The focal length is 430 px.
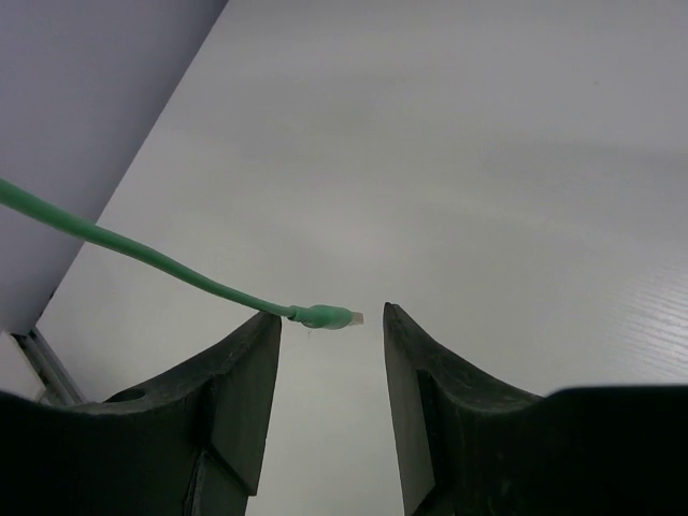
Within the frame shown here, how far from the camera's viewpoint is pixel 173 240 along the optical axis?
0.475 meters

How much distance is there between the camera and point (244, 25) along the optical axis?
22.75 inches

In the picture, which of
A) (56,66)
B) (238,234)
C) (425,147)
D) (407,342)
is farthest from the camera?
(56,66)

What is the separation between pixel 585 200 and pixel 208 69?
1.722 feet

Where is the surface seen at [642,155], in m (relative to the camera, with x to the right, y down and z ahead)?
(0.177, -0.063, 0.250)

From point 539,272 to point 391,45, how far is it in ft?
0.888

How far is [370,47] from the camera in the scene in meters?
0.421

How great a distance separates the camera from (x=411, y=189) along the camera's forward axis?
330 millimetres

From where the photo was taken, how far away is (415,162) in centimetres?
33.8

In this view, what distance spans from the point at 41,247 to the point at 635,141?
28.22 inches

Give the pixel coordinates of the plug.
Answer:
[328,316]

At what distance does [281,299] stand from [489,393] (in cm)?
29.6

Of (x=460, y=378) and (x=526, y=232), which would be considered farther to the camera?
(x=526, y=232)

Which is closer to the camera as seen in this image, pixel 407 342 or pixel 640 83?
pixel 407 342

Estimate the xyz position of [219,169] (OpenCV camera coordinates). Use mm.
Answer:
(-143, -104, 479)

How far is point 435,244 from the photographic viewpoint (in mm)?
301

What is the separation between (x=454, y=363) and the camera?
9.2cm

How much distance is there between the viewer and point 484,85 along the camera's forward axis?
331 millimetres
